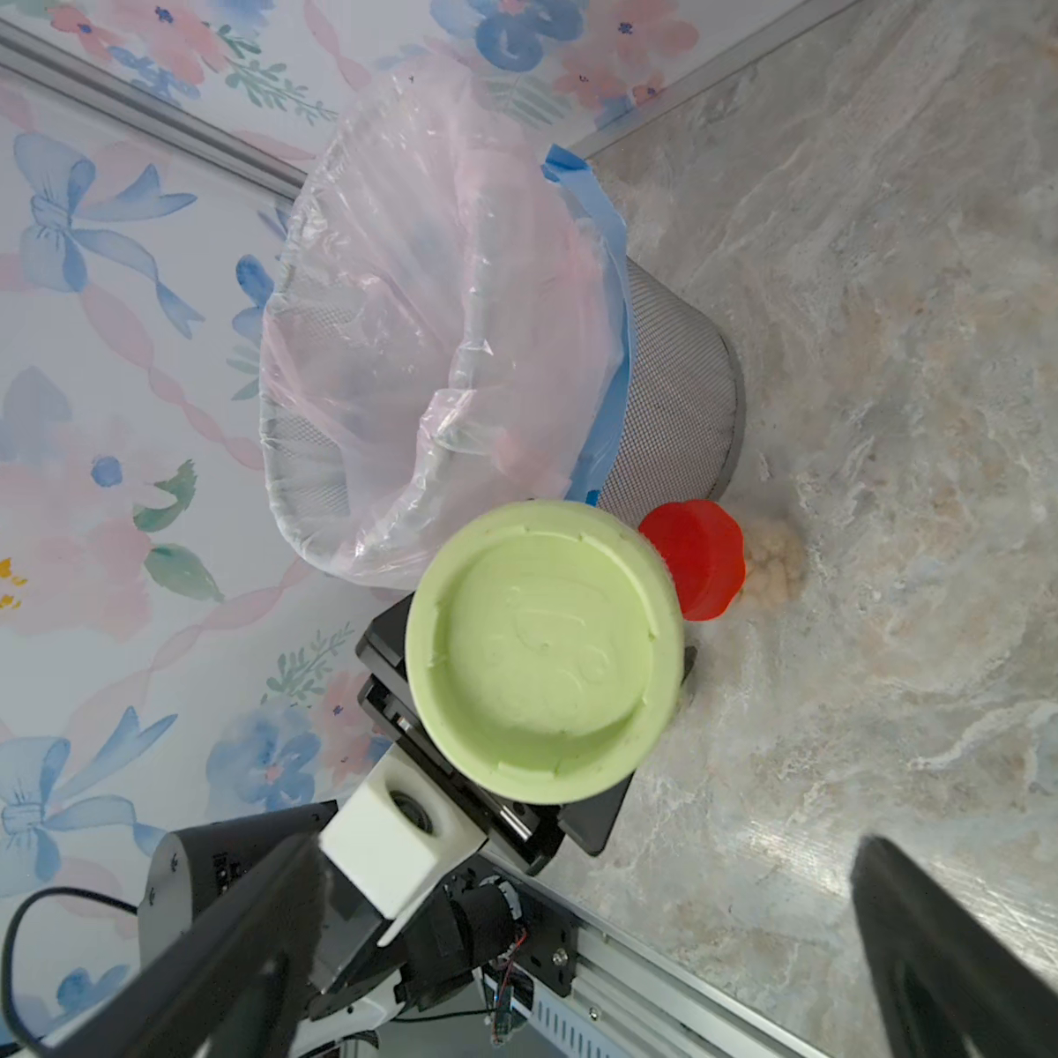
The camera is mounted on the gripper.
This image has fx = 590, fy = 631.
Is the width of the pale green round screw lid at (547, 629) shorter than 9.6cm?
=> yes
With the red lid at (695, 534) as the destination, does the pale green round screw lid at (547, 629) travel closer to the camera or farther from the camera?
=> farther
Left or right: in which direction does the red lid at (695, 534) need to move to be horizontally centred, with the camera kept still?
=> left
